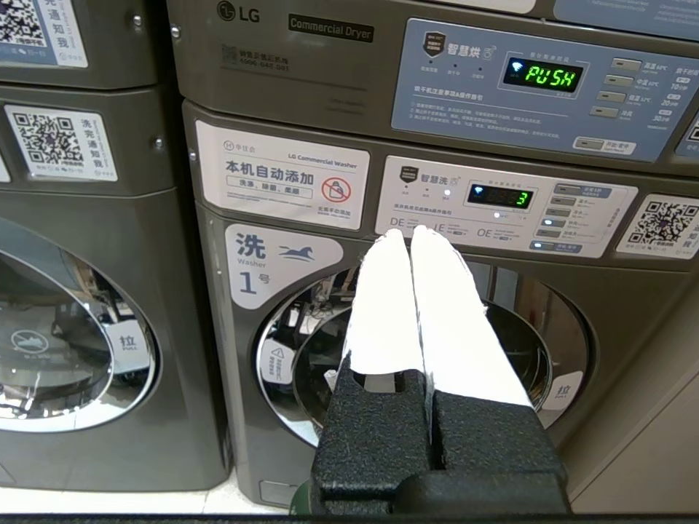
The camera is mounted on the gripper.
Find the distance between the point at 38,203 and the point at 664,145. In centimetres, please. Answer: 71.1
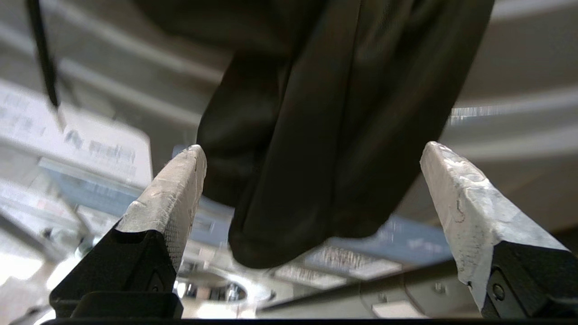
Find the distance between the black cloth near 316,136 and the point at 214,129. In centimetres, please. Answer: 5.1
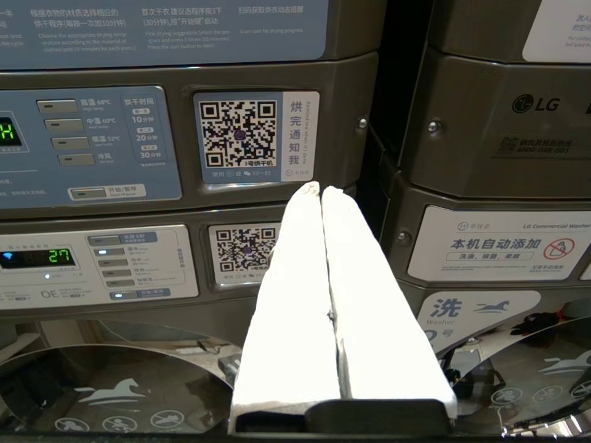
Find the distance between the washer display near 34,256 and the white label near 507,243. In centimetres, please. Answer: 49.1
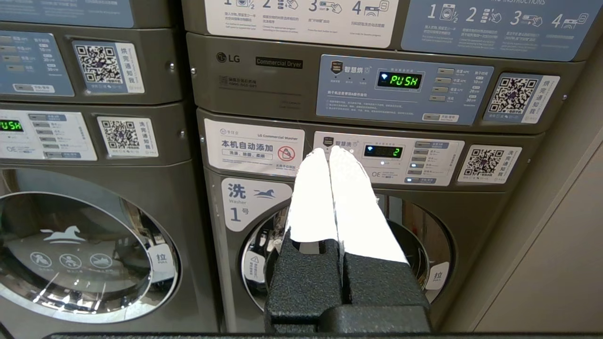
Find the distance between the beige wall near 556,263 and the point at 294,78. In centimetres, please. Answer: 79.4
